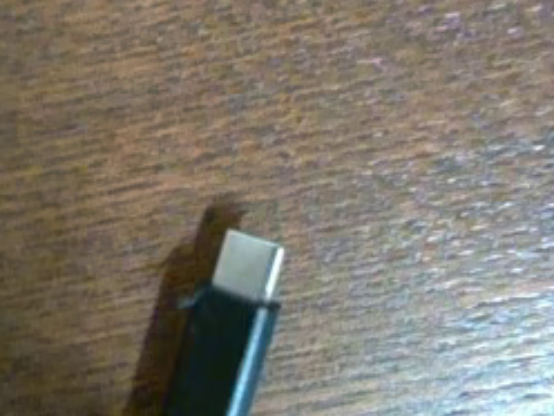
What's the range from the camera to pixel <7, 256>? approximately 0.091 m
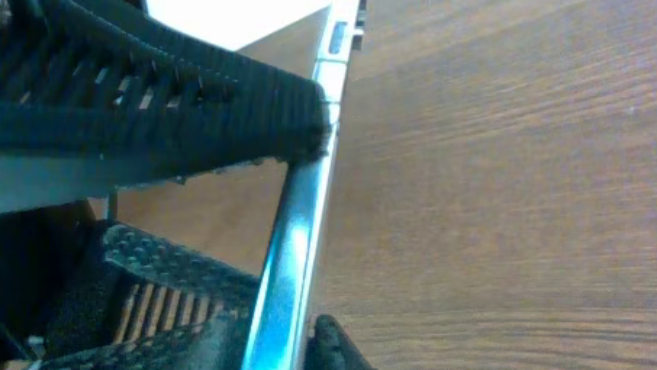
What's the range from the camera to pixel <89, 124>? approximately 0.067 m
